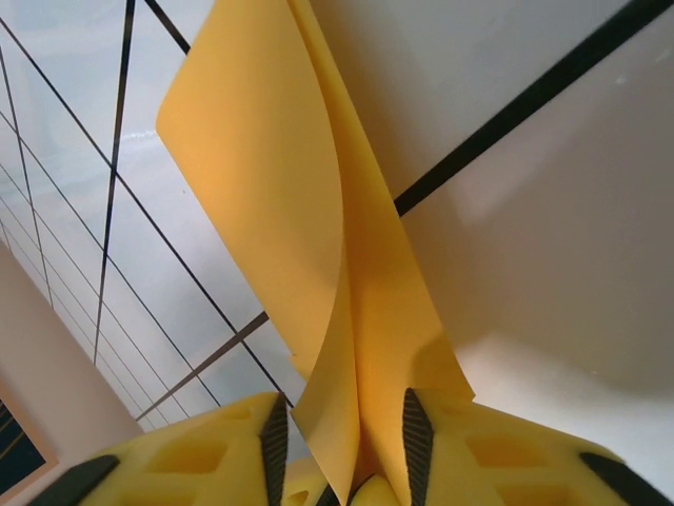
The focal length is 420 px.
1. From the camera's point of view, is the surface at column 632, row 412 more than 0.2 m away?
No.
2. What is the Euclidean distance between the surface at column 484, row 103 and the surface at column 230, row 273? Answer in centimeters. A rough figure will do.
12 cm.
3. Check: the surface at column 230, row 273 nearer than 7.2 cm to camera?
No.
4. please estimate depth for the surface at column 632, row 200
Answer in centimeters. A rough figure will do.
7 cm.
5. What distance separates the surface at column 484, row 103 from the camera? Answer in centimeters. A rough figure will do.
7 cm.
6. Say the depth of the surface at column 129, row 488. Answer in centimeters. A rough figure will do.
6 cm.
